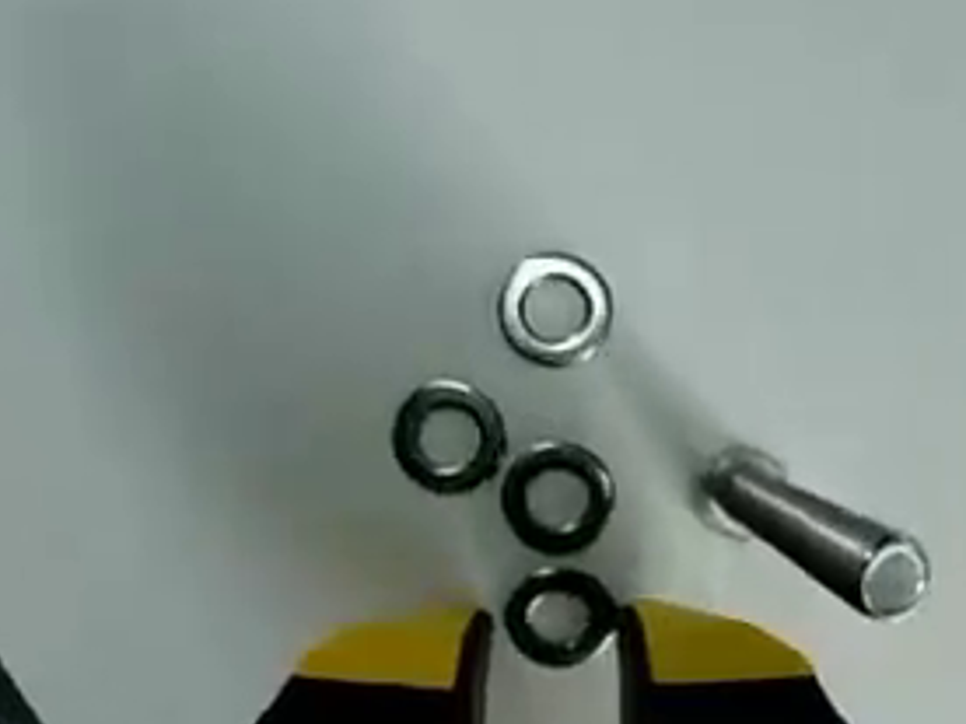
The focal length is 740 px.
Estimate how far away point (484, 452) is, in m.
0.123
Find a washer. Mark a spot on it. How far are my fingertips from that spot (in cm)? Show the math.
Where the fingertips would meet: at (583, 585), depth ≈ 12.8 cm
Washer: at (551, 267), depth ≈ 12.7 cm
Forward = object depth - fingertip depth = 12.7 - 12.8 = -0.1 cm
Right of the fingertips ≈ -0.6 cm
Down from the fingertips ≈ -5.8 cm
Distance = √(forward² + right² + down²) = √((-0.1)² + (-0.6)² + (-5.8)²) = 5.8 cm
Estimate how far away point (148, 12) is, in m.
0.133
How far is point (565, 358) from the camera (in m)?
0.126
